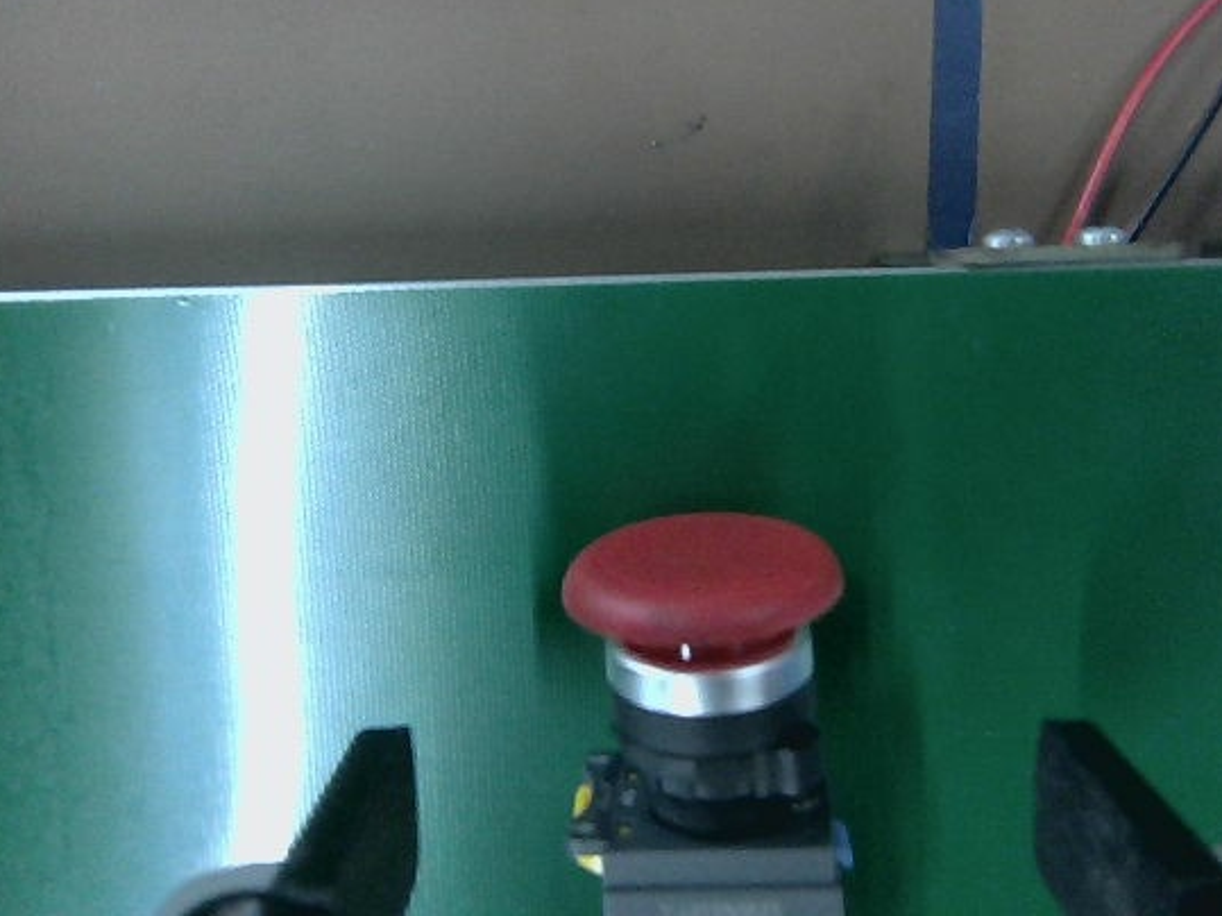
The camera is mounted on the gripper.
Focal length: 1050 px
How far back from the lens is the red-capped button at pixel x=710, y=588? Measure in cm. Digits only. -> 15.0
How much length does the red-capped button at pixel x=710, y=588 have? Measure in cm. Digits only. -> 4.2
